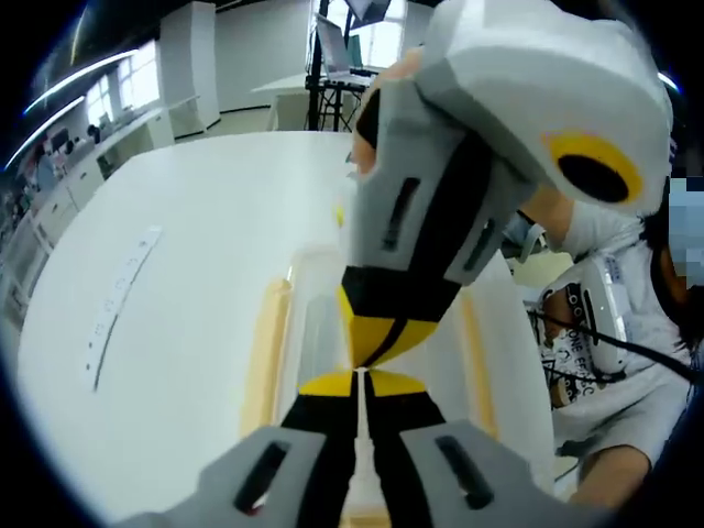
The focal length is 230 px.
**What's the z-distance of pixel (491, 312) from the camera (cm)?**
approx. 24.5 centimeters

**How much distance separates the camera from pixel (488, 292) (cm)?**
approx. 26.5 centimeters

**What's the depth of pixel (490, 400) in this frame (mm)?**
approx. 175 millimeters

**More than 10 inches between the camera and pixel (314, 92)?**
yep

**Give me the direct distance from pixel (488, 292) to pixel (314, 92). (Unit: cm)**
approx. 79.4 centimeters

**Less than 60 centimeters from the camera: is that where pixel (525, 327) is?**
yep

